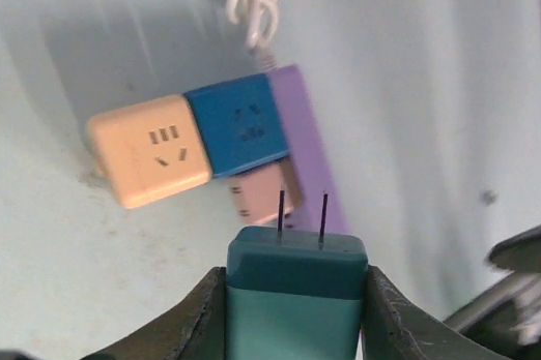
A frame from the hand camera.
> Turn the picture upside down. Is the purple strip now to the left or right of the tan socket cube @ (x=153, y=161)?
left
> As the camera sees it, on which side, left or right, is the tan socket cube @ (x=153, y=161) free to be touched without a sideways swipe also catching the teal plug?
left
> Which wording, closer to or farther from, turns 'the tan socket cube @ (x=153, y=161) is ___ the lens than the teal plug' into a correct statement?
farther from
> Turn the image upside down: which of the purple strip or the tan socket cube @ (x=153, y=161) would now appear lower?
the purple strip
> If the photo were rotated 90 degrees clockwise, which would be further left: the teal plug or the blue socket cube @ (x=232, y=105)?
the teal plug
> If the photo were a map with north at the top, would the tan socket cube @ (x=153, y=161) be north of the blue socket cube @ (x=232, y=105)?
no
